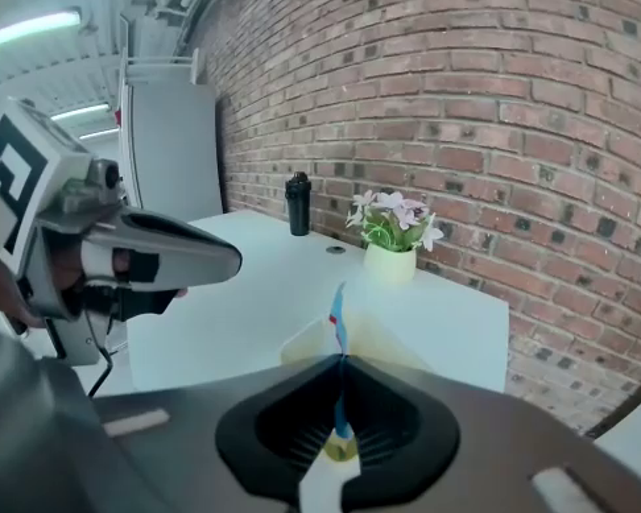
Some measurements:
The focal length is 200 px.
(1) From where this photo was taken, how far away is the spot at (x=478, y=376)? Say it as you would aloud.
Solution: Twenty centimetres.
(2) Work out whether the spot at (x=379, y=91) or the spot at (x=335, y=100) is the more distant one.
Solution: The spot at (x=335, y=100).
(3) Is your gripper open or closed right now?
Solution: It looks closed
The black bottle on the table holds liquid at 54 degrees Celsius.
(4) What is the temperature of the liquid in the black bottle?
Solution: 54 degrees Celsius
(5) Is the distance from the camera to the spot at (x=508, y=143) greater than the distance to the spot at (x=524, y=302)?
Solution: No.
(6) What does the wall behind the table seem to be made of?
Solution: It seems to be made of reddish bricks.
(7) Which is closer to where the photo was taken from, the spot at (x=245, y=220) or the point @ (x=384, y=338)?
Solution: The point @ (x=384, y=338).
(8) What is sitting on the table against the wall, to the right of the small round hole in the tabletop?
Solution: A pot of flowers
